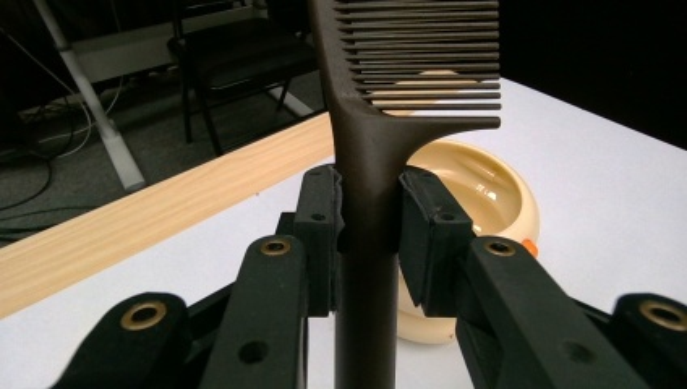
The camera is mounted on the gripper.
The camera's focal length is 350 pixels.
**Question:** What's the z-distance of the cup at <470, 195> from the camera? Roughly is fine.
**Answer:** 24 cm

**Question:** For the surface at <584, 164> and the surface at <469, 151>, which is farther from the camera?
**Answer:** the surface at <584, 164>

**Question:** In this picture, how far from the camera is the surface at <324, 195>? Roughly is fine.
**Answer:** 9 cm

**Question:** Check the photo: how much farther is the surface at <140, 83> than the surface at <36, 185>? Roughly is fine.
**Answer:** 49 cm

**Question:** How do the surface at <467, 286> and the surface at <115, 211> compare, which is closer to the camera?
**Answer:** the surface at <467, 286>

